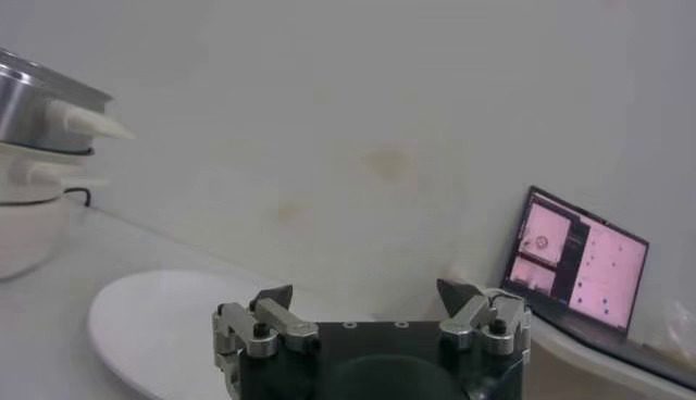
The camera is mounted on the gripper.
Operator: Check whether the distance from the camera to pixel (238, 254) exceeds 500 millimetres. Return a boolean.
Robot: True
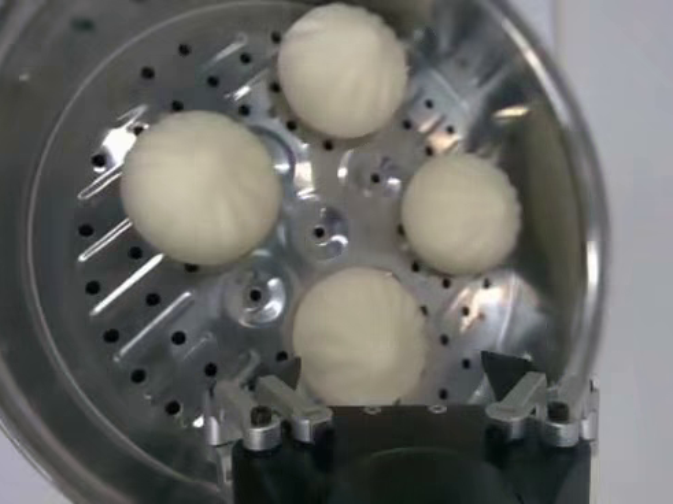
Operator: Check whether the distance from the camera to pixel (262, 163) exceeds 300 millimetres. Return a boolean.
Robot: False
